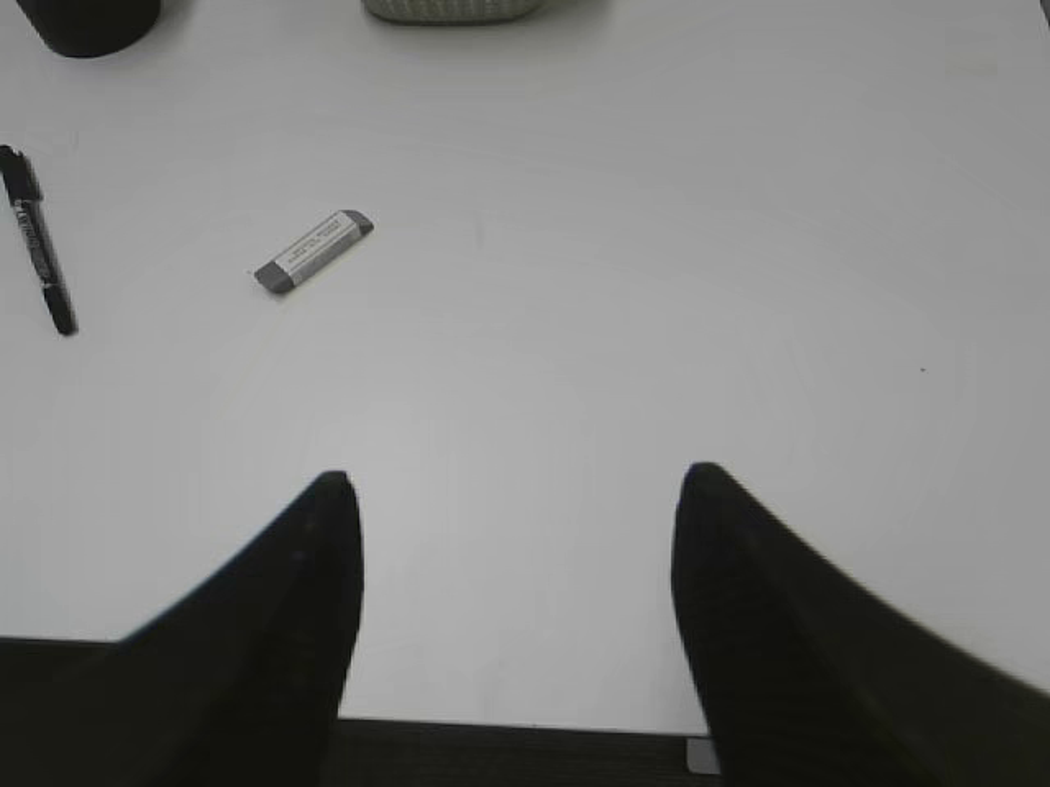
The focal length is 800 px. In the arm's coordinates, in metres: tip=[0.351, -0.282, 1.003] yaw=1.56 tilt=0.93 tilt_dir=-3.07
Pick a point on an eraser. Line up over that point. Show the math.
Eraser: at (312, 253)
Spot straight below the gripper: (570, 700)
Error right in the picture: about -0.122 m
Error up in the picture: about 0.211 m
Picture right, in the arm's axes = (cos(yaw), sin(yaw)) = (cos(1.56), sin(1.56)) = (0.011, 1.000)
Picture up, in the arm's axes = (-sin(yaw), cos(yaw)) = (-1.000, 0.011)
Move = error right * picture right + error up * picture up = -0.122 * (0.011, 1.000) + 0.211 * (-1.000, 0.011) = (-0.212, -0.120) m
New position = tip + move = (0.351, -0.282) + (-0.212, -0.120) = (0.139, -0.402) m
Length of the move = sqrt((-0.212)^2 + (-0.120)^2) = 0.244 m
Lined up already (within 0.02 m)? 0.244 >= 0.02, so no
